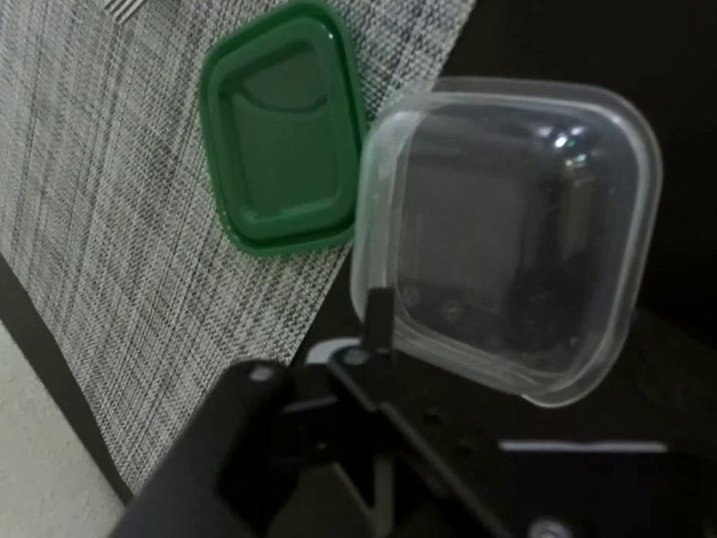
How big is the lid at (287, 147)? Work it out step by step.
True size ≈ 9.3 cm
Edges: (264, 15), (306, 251)
Apparent size = √((306 − 264)² + (251 − 15)²) = 240 px
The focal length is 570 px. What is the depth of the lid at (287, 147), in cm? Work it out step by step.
Depth = focal length × true size ÷ apparent size = 570 × 9.3 ÷ 240 = 22.1 cm
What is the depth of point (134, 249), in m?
0.31
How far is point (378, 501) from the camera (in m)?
0.11
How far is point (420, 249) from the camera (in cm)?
16.7
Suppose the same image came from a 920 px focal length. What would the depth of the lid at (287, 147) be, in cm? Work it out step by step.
Depth = focal length × true size ÷ apparent size = 920 × 9.3 ÷ 240 = 35.6 cm
